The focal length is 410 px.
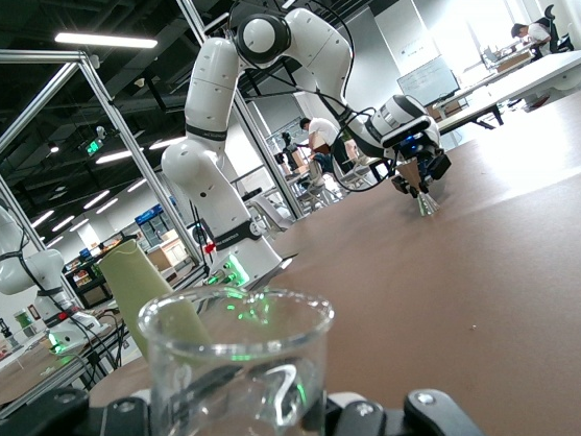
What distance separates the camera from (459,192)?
87.4 cm

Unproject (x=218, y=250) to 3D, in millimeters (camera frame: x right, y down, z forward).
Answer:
(-182, 83, 1014)

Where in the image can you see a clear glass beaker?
(235, 381)

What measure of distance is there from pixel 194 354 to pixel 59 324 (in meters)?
1.659

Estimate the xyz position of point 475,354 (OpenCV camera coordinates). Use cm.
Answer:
(16.5, 12.2, 35.9)

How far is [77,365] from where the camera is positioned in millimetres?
1351

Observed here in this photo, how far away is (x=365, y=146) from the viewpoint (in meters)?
0.933

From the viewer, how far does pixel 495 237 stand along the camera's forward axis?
56.5 centimetres

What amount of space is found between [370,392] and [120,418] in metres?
0.323

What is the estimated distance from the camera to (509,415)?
0.280 metres

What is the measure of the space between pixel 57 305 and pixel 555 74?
2.616m

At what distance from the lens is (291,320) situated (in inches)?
6.15

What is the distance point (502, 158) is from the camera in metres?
0.958

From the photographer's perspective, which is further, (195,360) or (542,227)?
(542,227)

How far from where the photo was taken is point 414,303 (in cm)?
50.7

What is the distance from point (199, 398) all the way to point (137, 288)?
36.1 centimetres

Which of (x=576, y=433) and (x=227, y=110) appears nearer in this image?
(x=576, y=433)

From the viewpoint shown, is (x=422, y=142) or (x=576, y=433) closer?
(x=576, y=433)
